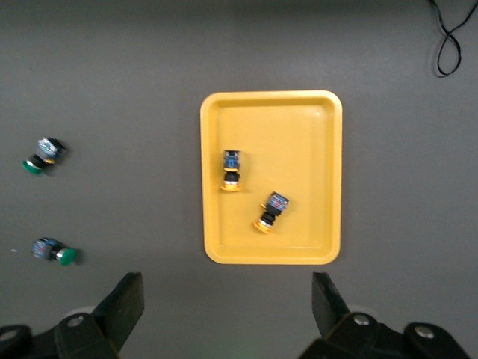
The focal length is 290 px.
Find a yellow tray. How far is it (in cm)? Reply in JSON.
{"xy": [286, 132], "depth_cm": 57.0}
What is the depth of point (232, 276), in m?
0.612
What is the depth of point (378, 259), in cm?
58.2
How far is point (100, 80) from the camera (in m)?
0.593
